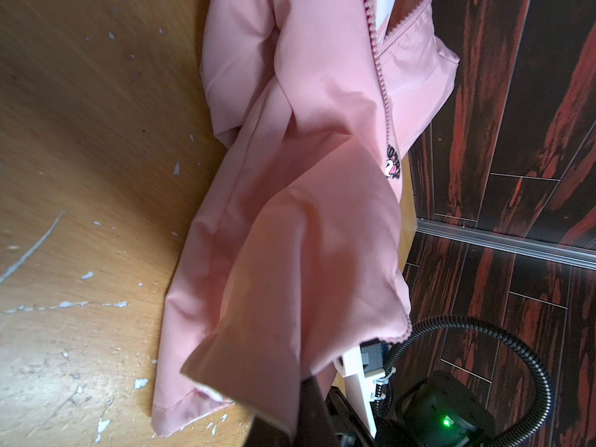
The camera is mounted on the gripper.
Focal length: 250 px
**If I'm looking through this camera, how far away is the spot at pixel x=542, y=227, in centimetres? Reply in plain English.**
The z-distance from the camera to the spot at pixel x=542, y=227 is 64.6 centimetres.

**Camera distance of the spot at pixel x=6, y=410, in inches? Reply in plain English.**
Relative to the camera, the spot at pixel x=6, y=410 sits at a depth of 4.2 inches.

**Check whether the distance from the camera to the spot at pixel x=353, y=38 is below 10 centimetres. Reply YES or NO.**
NO

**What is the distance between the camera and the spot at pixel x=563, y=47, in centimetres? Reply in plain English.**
The z-distance from the camera to the spot at pixel x=563, y=47 is 33.8 centimetres.

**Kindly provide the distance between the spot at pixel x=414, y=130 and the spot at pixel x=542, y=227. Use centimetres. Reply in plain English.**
The distance from the spot at pixel x=414, y=130 to the spot at pixel x=542, y=227 is 60.1 centimetres.

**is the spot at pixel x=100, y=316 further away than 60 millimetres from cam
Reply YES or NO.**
YES

